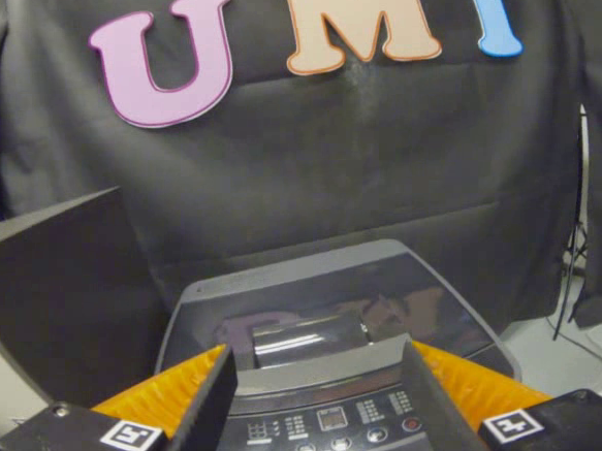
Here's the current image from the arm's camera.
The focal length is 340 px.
I need to know which is nearer the camera, pixel (440,244) or pixel (320,64).
Pixel (320,64)
I need to know which is nearer the camera, pixel (565,91) or pixel (59,85).
Pixel (59,85)
Depth estimate for pixel (59,86), please. [millimetres] A rough figure will do. Spell it out.
Five hundred twenty-six millimetres
Taking 300 millimetres as the threshold, is pixel (248,153) beyond it from the camera?
Yes
camera to pixel (179,11) distance pls
[millimetres] A rough figure will do. Spell it out.
Four hundred ninety-four millimetres
Between pixel (320,64) and pixel (248,153), how far is it? [millimetres] A rough figure will do. Spell it out.
Two hundred thirty-nine millimetres
